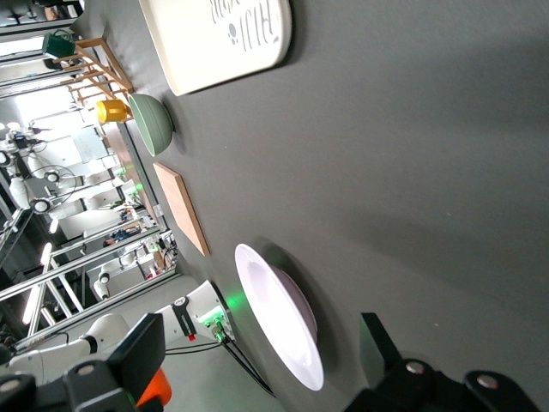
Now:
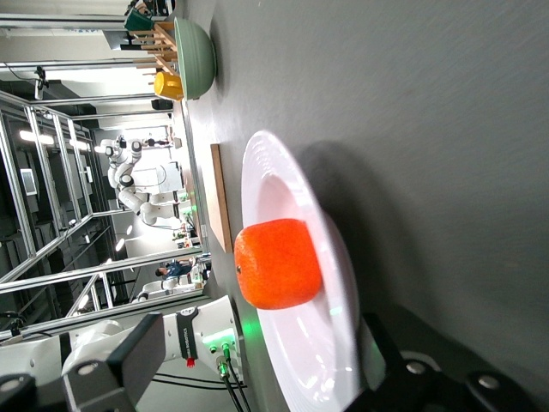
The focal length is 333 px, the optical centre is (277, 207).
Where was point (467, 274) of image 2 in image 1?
[350, 328]
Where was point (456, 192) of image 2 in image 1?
[343, 304]
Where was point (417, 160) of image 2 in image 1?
[329, 287]
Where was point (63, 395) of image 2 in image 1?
on the gripper
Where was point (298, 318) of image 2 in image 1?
[283, 322]
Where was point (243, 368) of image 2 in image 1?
[233, 331]
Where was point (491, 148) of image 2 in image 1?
[350, 299]
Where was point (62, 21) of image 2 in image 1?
out of view
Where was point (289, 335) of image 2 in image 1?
[279, 331]
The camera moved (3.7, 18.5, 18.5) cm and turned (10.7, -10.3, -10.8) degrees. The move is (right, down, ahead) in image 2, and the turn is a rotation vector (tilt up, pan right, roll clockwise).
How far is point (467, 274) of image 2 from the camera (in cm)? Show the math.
Match in image 1: (350, 328)
Lens distortion: small
Without the rotation = (350, 328) rotated by (-10.7, 10.3, 10.8) degrees = (392, 434)
Parallax in y = 434 − 274 = 160 px
Pixels from centre = 434 − 207 = 227 px
Depth = (focal length × move down − pixels from centre × move ahead) ÷ parallax = (333 × 18.5 − 227 × 18.5) ÷ 160 = (6160.5 − 4199.5) ÷ 160 = 1961 ÷ 160 = 12.3 cm
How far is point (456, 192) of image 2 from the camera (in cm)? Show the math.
Match in image 1: (343, 304)
Lens distortion: small
Without the rotation = (343, 304) rotated by (-10.7, 10.3, 10.8) degrees = (388, 402)
Parallax in y = 402 − 192 = 210 px
Pixels from centre = 402 − 207 = 195 px
Depth = (focal length × move down − pixels from centre × move ahead) ÷ parallax = (333 × 18.5 − 195 × 18.5) ÷ 210 = (6160.5 − 3607.5) ÷ 210 = 2553 ÷ 210 = 12.2 cm
